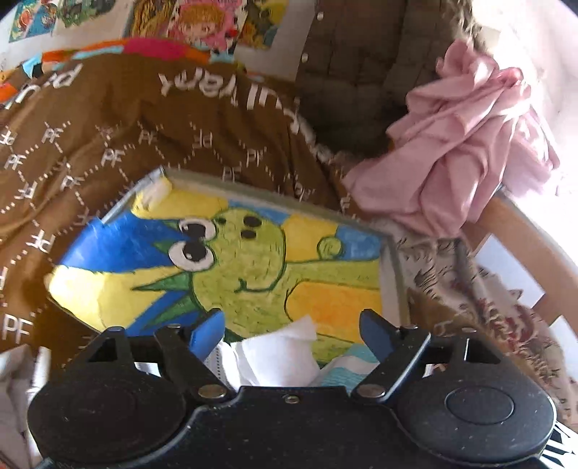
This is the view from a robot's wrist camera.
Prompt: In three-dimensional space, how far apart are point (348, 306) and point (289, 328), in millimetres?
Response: 96 mm

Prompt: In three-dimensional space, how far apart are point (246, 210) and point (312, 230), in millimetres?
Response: 95 mm

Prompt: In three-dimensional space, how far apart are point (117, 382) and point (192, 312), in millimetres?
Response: 209 mm

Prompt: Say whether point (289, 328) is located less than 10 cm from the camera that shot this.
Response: no

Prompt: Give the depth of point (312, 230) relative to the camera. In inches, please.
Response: 14.7 in

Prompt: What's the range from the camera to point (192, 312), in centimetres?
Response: 25.4 cm

